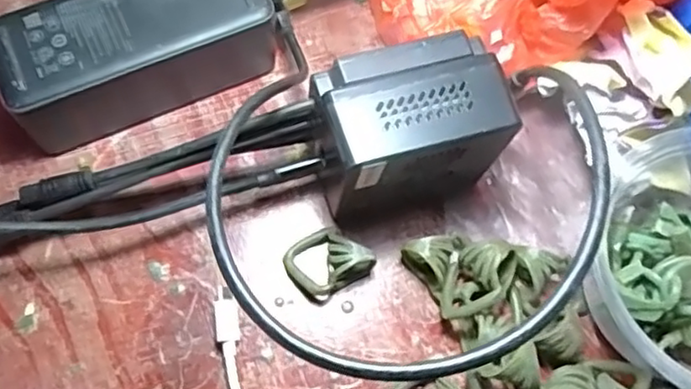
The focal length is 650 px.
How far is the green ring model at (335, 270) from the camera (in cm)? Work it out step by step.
Opposite edges: (295, 287), (366, 247)
Physical size ≈ 3.7 cm
Size in the image = √((366 − 295)² + (287 − 247)²) = 81 px
Depth = focal length × physical size / size in the image = 650 × 3.7 / 81 = 29.7 cm
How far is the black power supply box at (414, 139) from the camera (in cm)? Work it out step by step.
Opposite edges: (332, 143), (515, 103)
Physical size ≈ 8.5 cm
Size in the image = √((515 − 332)² + (143 − 103)²) = 187 px
Depth = focal length × physical size / size in the image = 650 × 8.5 / 187 = 29.5 cm
